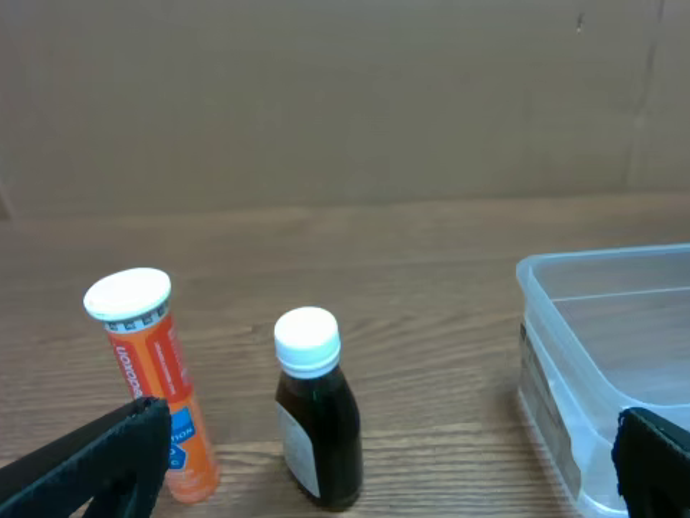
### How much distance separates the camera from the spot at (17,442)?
31.6 cm.

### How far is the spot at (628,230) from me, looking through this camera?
50.8 cm.

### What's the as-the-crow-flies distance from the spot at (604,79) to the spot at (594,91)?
1.7 cm.

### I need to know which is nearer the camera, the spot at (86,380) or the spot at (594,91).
The spot at (86,380).

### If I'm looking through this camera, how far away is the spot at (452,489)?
25.8 cm.

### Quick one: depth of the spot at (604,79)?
54.2 cm.

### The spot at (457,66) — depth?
53.8 cm.

